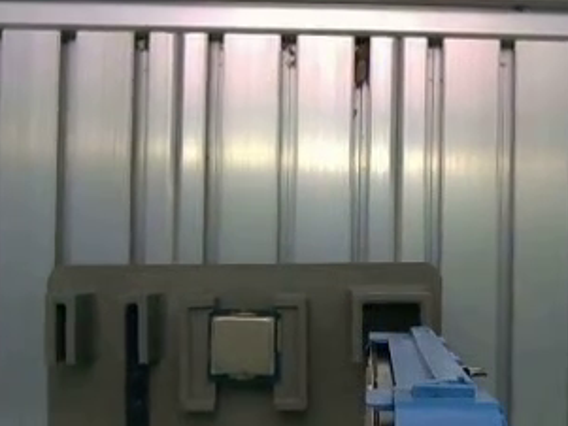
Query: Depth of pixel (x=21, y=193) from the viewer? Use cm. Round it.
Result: It's roughly 43 centimetres from the lens.
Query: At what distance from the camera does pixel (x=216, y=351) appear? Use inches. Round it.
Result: Looks like 15 inches.
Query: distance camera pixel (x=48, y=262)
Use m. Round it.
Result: 0.42 metres, roughly.
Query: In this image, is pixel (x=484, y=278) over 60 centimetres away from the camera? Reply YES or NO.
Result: NO
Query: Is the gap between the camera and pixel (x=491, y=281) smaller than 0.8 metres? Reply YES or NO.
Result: YES
